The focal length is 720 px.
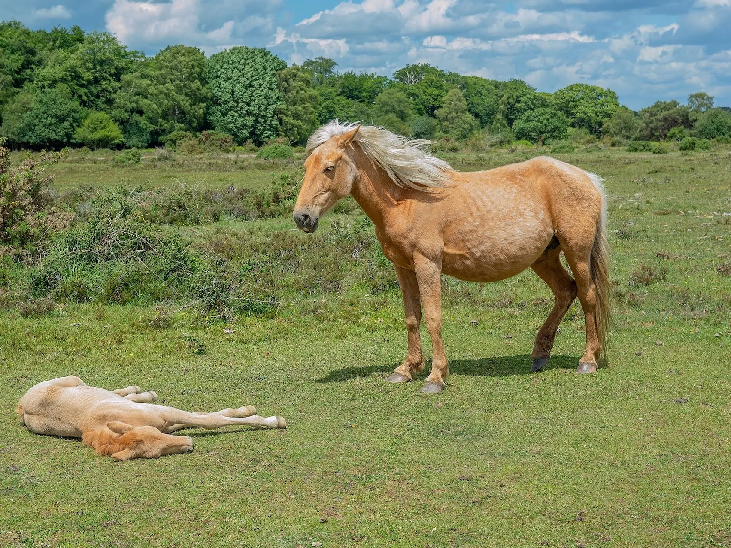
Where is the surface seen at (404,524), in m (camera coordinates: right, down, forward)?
(0.27, 1.69, 4.82)

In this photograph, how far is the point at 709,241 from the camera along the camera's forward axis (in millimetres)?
15703

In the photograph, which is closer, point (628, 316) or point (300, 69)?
point (628, 316)

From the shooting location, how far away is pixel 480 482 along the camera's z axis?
5477 mm

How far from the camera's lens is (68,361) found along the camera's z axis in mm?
9297

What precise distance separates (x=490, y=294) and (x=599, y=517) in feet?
25.1

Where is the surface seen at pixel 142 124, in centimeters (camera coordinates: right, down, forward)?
(-2014, -1350, 6475)

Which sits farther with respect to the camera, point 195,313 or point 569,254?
point 195,313

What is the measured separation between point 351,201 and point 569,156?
25.6 meters

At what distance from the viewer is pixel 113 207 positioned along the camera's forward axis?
13.3 m

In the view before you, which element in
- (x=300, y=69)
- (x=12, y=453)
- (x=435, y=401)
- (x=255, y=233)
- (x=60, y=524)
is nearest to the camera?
(x=60, y=524)

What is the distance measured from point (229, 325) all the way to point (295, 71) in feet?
201

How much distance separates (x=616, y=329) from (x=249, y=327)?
5424mm

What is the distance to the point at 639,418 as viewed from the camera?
22.1 ft

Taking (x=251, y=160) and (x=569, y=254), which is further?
(x=251, y=160)

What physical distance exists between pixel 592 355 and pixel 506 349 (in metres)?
1.55

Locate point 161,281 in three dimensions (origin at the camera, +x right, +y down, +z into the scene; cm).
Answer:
(-353, 13, 1238)

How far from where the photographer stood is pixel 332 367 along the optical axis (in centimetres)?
906

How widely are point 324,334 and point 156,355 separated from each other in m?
2.44

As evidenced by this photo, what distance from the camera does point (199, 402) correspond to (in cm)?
764

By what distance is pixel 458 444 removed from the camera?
20.6 ft

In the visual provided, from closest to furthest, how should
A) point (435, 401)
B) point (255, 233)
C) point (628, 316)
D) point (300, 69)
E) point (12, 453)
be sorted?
point (12, 453)
point (435, 401)
point (628, 316)
point (255, 233)
point (300, 69)

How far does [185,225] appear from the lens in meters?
18.3
